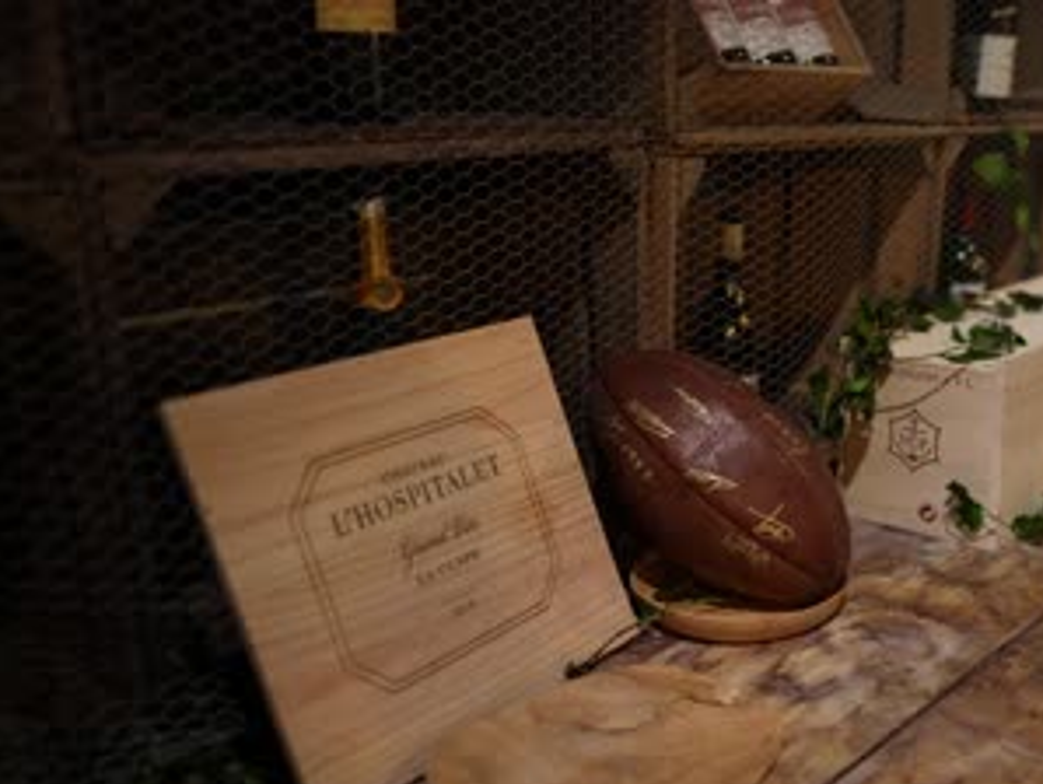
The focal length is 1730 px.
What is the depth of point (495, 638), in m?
1.176
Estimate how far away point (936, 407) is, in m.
1.473
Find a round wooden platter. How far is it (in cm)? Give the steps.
Position in the image: (719, 610)
Edges: (631, 589), (820, 624)
Span in pixels = sqrt((820 - 631)^2 + (624 - 589)^2) = 192 px
True span: about 14.3 cm
Depth = focal length * true span / span in pixels = 1730 * 14.3 / 192 = 128.8 cm
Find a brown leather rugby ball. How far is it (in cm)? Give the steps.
Position in the image: (719, 477)
Edges: (607, 365), (834, 589)
Span in pixels = sqrt((834 - 607)^2 + (589 - 365)^2) = 319 px
True span: about 23.3 cm
Depth = focal length * true span / span in pixels = 1730 * 23.3 / 319 = 126.4 cm
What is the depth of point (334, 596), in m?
1.087
